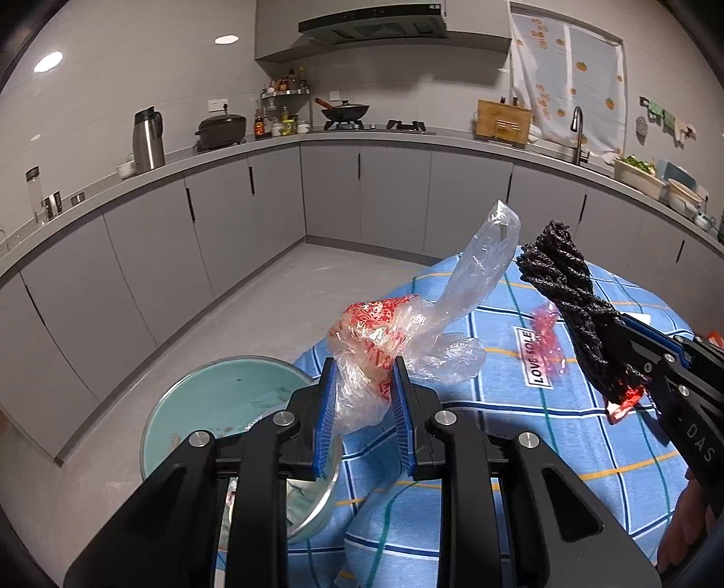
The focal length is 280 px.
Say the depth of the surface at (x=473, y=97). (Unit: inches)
56

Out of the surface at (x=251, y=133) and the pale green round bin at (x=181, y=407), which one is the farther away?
surface at (x=251, y=133)

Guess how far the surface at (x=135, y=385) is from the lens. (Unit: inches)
35

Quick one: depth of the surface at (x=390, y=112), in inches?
67

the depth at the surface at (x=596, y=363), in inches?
5

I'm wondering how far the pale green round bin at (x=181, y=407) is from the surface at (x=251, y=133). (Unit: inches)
85

